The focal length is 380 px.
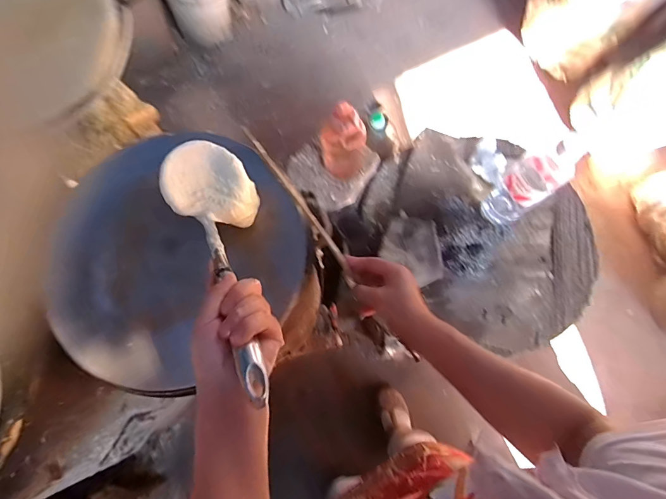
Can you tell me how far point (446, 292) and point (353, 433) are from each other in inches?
36.12

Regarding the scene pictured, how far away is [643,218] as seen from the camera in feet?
5.114

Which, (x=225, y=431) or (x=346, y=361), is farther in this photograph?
(x=346, y=361)

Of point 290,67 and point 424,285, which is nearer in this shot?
point 424,285

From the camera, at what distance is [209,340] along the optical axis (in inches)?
12.71

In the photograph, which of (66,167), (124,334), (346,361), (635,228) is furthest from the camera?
(635,228)

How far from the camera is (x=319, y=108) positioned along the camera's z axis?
172.5 cm

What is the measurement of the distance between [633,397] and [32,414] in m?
1.776

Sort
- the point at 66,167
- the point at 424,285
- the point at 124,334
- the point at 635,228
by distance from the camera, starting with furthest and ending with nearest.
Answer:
1. the point at 635,228
2. the point at 66,167
3. the point at 424,285
4. the point at 124,334

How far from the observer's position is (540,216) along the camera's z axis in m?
0.690

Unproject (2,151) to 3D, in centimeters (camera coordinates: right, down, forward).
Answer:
(-64.7, -19.3, 74.7)

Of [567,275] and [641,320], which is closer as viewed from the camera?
[567,275]

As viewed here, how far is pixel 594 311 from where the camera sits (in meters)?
1.446

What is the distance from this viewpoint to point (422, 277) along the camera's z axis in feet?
2.078

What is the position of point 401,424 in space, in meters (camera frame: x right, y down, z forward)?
(0.224, 0.572, 1.239)

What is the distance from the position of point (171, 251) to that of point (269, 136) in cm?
121.4

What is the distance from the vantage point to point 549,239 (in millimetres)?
667

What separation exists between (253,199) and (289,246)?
9.3 centimetres

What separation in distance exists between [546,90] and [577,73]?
0.142m

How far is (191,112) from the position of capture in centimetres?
164.1

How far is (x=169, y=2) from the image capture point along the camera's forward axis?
62.76 inches

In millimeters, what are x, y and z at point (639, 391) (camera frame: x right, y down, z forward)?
(1127, 523, 1401)

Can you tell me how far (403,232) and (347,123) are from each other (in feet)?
1.199
